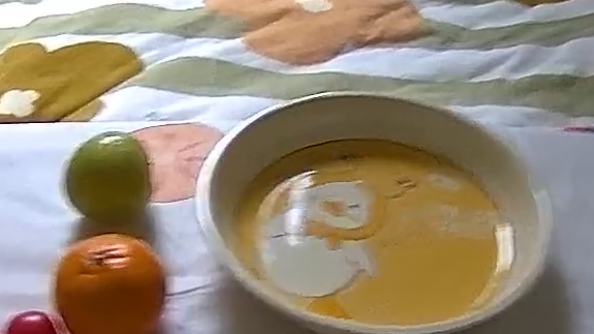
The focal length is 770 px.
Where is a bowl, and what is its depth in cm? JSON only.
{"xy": [280, 130], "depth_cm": 48.7}
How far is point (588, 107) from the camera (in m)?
0.834
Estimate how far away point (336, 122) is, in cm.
49.9
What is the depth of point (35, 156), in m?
0.515
